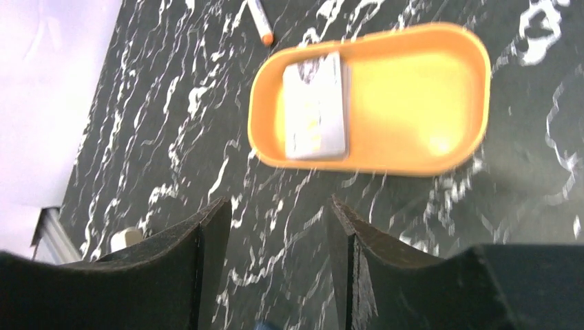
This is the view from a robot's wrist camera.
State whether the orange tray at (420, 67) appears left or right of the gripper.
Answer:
Right
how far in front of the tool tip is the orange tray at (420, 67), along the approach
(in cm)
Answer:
13.1 cm
